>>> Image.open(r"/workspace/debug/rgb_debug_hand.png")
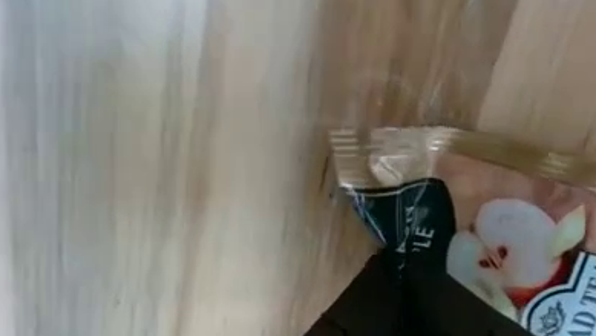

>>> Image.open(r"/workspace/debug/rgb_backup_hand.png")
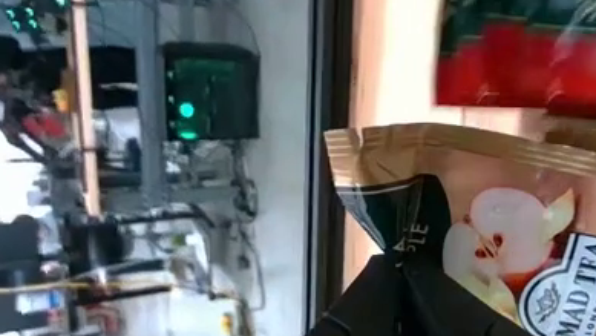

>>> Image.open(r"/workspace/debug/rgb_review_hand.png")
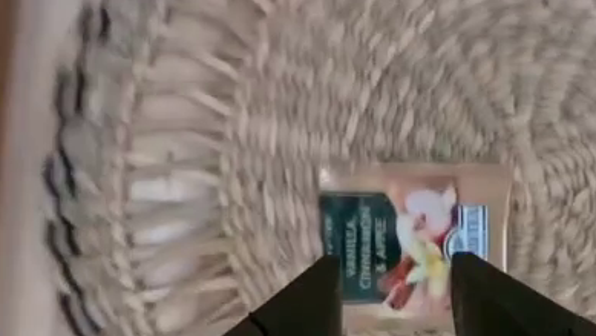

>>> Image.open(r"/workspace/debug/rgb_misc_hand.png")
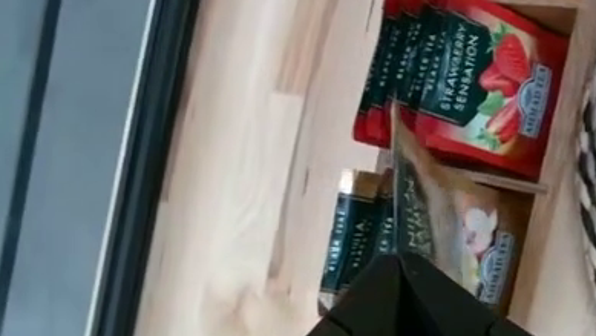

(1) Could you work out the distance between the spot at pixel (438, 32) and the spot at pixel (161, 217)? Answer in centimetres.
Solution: Just about 22.5 centimetres.
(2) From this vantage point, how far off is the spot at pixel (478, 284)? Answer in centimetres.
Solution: Depth: 19.4 centimetres.
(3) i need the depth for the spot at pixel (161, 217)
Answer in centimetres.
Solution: The camera is 34.1 centimetres from the spot at pixel (161, 217).
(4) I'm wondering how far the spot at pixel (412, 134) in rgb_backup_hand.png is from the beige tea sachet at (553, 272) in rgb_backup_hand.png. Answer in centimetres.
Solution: Roughly 4.0 centimetres in a straight line.
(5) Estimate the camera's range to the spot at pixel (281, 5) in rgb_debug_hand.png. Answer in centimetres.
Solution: It's roughly 8.0 centimetres from the lens.
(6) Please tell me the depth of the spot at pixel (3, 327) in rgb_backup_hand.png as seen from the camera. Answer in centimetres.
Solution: I'd estimate 234.3 centimetres.
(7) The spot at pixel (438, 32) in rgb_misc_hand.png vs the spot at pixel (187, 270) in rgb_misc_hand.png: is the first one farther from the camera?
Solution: No.
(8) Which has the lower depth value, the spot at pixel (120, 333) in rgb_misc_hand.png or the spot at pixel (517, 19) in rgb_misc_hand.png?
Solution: Going with the spot at pixel (517, 19) in rgb_misc_hand.png.
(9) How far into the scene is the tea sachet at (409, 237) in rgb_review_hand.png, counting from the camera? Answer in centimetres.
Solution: 18.8 centimetres.
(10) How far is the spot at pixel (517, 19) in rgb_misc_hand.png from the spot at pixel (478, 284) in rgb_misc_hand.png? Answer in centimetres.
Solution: It's about 11.2 centimetres.
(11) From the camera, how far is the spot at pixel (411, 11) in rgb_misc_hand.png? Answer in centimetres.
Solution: Maybe 19.6 centimetres.
